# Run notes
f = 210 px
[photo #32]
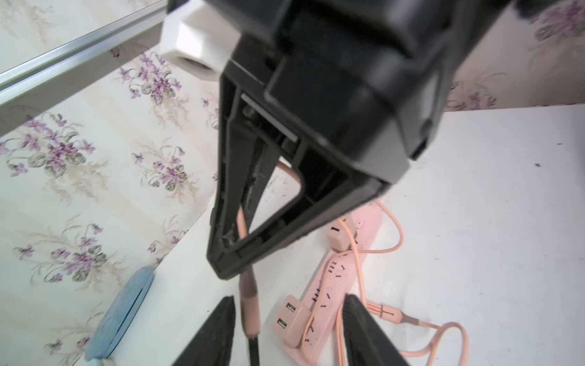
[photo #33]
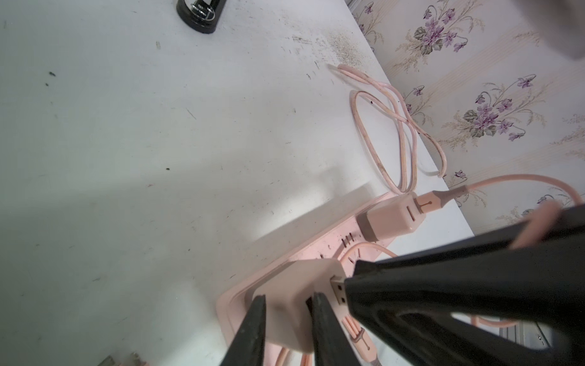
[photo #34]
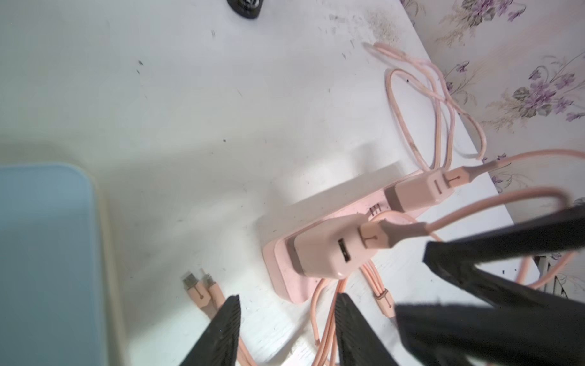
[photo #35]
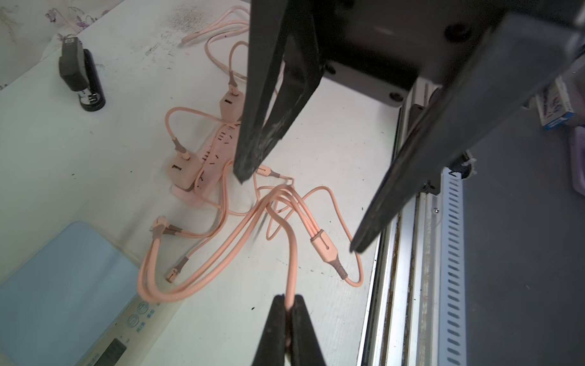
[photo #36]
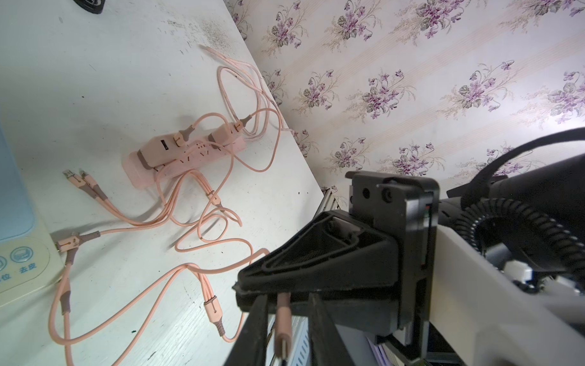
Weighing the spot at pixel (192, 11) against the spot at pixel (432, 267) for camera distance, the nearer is the spot at pixel (432, 267).
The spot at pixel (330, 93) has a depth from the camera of 73 cm.
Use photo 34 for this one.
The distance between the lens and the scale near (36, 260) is 9 cm.
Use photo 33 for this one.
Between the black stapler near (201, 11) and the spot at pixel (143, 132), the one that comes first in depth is the spot at pixel (143, 132).
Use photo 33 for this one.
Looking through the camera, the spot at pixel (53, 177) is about 11 cm away.
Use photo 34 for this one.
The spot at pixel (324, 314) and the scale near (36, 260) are 18 cm apart.
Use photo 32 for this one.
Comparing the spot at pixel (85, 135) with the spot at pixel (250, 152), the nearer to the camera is the spot at pixel (250, 152).
